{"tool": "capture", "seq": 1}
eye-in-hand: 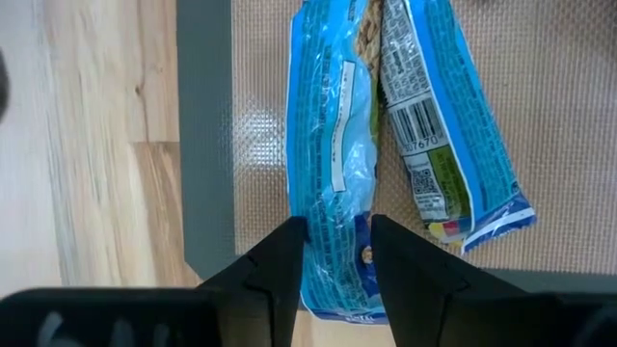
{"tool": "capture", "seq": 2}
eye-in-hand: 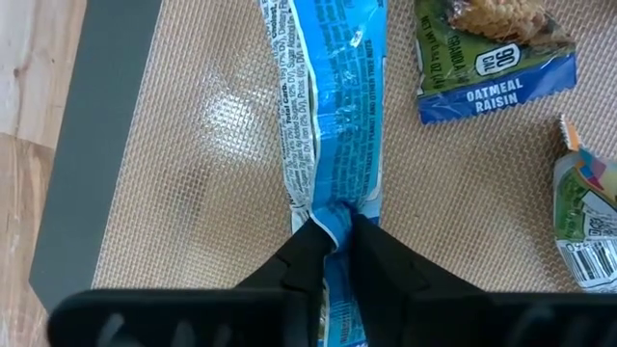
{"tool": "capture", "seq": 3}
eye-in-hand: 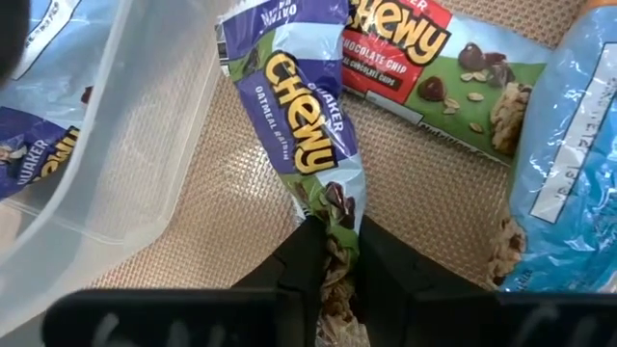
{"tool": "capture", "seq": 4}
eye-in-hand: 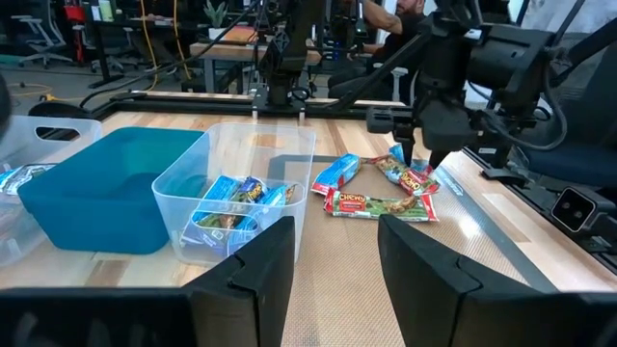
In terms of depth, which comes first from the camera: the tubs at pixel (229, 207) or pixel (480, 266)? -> pixel (480, 266)
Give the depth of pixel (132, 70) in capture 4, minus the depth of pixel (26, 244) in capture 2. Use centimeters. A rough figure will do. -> 348
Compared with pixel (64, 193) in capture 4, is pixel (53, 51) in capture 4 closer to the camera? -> No
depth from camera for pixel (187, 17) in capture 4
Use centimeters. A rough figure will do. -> 285
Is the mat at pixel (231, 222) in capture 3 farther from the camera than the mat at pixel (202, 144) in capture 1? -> No
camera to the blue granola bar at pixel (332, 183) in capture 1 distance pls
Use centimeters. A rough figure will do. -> 11
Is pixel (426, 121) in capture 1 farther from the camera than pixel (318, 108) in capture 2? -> Yes
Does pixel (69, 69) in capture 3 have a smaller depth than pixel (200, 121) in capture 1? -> Yes
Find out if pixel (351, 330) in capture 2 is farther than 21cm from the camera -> No
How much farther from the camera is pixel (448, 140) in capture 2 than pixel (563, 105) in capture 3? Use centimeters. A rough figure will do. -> 4
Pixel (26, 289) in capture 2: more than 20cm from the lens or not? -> No
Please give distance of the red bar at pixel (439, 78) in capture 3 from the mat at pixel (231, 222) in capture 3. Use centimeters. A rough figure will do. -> 9
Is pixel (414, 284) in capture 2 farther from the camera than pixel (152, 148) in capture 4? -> No
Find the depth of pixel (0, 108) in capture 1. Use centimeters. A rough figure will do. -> 15
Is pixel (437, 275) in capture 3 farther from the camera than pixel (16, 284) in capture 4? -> No
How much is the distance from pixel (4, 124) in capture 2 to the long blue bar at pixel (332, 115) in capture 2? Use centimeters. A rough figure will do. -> 13
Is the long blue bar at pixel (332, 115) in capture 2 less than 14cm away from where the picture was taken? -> Yes
